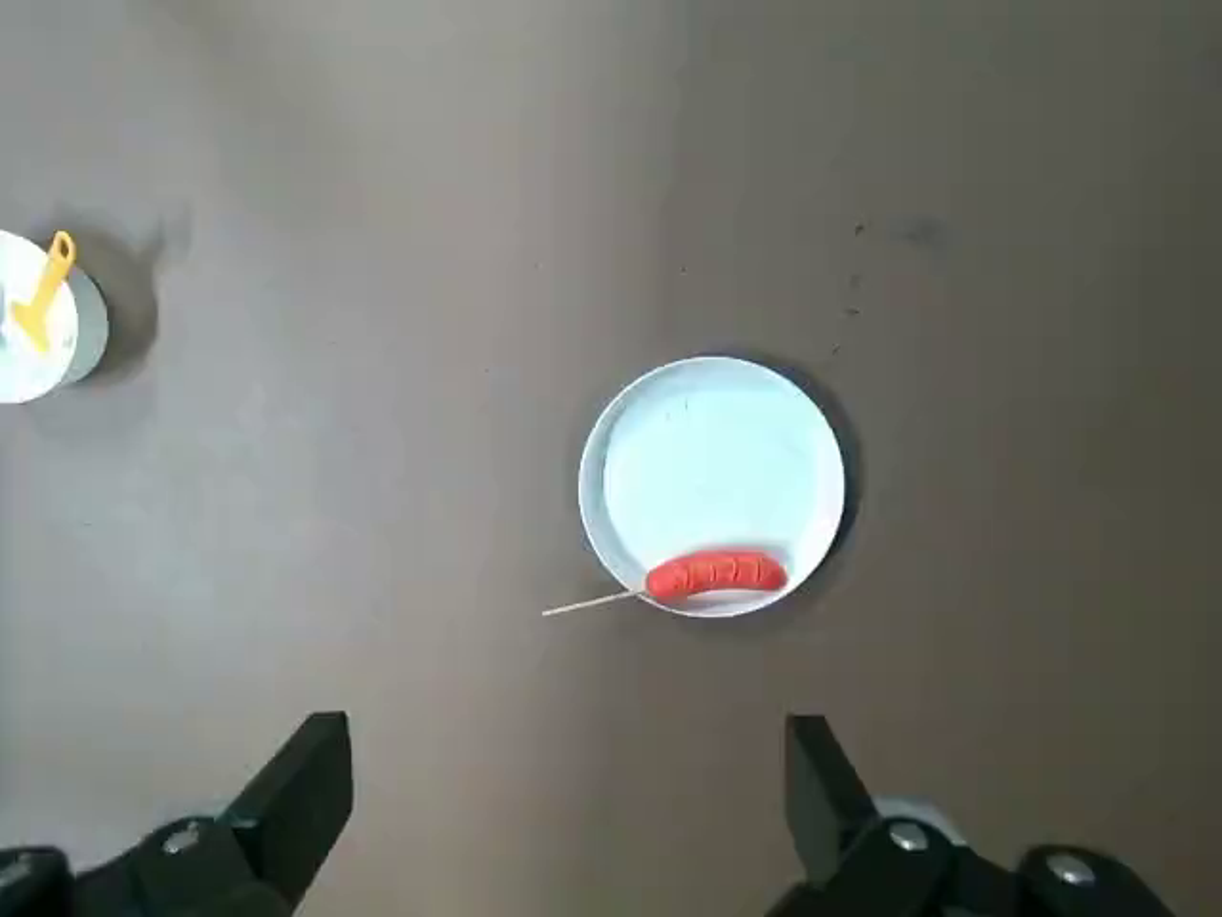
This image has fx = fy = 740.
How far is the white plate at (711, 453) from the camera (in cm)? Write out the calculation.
Actual size ≈ 18.4 cm
Edges: (579, 487), (844, 487)
Size in the image = 844 - 579 = 265 px
Depth = focal length × actual size / size in the image = 740 × 18.4 / 265 = 51.4 cm
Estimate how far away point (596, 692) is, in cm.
56.0
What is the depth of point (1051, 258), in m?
0.493
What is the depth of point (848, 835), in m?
0.103
